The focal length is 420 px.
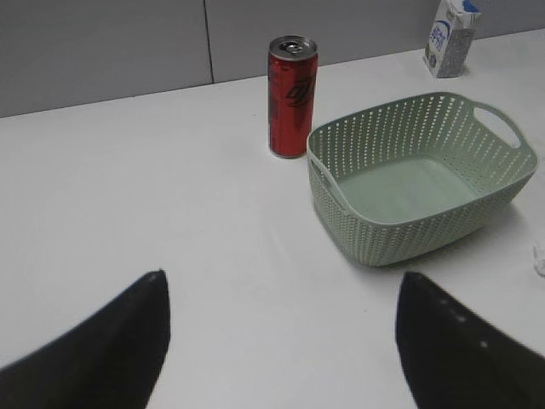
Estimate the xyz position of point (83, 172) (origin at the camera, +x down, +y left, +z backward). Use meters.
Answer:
(-0.026, 0.242, -0.533)

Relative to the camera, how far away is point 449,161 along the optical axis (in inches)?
20.50

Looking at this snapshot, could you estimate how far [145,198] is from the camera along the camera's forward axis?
502mm

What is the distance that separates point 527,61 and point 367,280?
0.552 meters

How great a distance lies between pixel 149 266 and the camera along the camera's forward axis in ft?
1.430

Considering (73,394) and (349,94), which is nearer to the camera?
(73,394)

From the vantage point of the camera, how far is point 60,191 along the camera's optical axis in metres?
0.511

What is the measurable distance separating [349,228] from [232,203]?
0.160 m

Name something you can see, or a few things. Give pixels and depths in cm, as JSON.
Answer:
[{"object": "basket", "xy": [421, 182], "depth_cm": 51.2}]

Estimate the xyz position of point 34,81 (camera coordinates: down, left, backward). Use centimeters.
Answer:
(-15.9, 34.3, -60.1)

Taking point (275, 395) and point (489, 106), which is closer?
point (275, 395)

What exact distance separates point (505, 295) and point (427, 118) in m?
0.220

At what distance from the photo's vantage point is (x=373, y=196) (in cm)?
49.8

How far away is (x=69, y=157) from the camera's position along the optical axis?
0.554 m

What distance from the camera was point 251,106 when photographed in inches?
24.87

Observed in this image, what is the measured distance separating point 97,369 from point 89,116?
1.993 ft

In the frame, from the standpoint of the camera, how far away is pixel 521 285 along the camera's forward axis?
42.1cm
